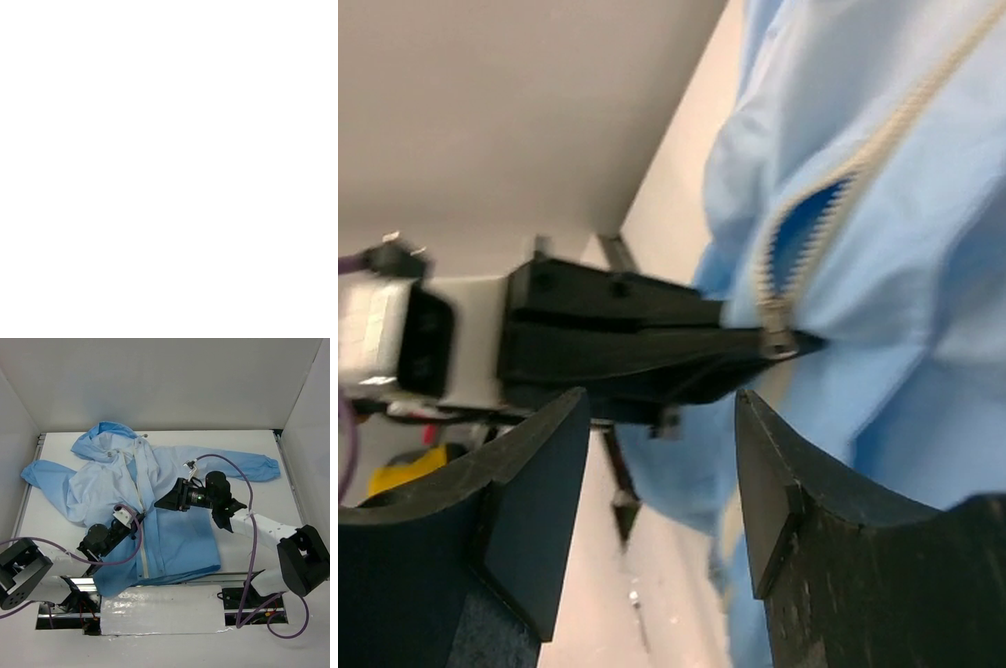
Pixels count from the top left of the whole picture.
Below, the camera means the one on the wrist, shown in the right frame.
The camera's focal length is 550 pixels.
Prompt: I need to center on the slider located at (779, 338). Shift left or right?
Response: Right.

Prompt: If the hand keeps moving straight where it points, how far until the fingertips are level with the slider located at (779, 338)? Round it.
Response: 5 cm.

